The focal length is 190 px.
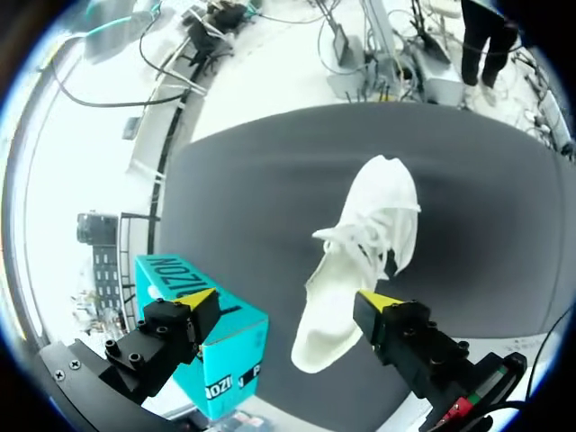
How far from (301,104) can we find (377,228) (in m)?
1.415

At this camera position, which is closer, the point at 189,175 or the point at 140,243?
the point at 189,175

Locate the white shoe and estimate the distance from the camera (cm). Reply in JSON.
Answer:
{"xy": [368, 229], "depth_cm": 17.5}

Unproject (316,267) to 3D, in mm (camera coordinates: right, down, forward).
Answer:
(44, 75, 299)

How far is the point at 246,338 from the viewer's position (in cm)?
28.2

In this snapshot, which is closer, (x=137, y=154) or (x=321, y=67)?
(x=321, y=67)

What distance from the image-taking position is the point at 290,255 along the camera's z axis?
0.326m

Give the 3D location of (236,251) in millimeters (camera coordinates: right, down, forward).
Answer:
(-114, 65, 396)

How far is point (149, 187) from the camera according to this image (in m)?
2.301

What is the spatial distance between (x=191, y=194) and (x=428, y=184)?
58.4cm

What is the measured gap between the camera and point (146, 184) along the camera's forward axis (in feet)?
7.324

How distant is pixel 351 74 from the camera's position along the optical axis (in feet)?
2.365

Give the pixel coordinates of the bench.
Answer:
(486, 224)

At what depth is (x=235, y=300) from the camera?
14.52 inches

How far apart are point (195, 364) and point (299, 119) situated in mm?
691

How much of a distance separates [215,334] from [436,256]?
0.345m

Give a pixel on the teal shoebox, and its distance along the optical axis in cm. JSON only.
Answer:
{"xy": [211, 347], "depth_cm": 21.4}

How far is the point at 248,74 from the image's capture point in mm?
1669

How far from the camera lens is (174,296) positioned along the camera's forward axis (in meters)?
0.301

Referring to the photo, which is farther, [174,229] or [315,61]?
[315,61]
